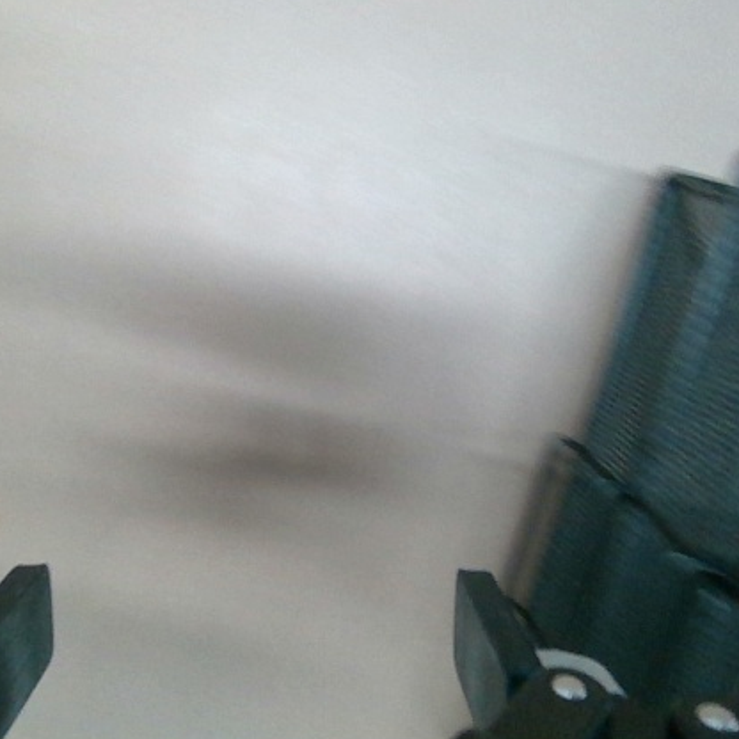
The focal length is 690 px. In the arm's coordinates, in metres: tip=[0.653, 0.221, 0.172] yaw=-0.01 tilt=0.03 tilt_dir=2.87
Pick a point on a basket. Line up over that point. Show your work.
Basket: pixel (727, 494)
Where the gripper would land: (288, 417)
Offset right in the picture ≈ 0.143 m
Offset up in the picture ≈ 0.002 m
Picture right, in the arm's axes = (cos(yaw), sin(yaw)) = (cos(-0.01), sin(-0.01)) = (1.000, -0.010)
Picture up, in the arm's axes = (-sin(yaw), cos(yaw)) = (0.010, 1.000)
Move = offset right × picture right + offset up × picture up = 0.143 × (1.000, -0.010) + 0.002 × (0.010, 1.000) = (0.143, 0.001) m
Goal = tip + move = (0.653, 0.221) + (0.143, 0.001) = (0.796, 0.222) m
Distance to move = √(0.143² + 0.001²) = 0.143 m
Lined up before moving (within 0.02 m)? 0.143 ≥ 0.02, so no
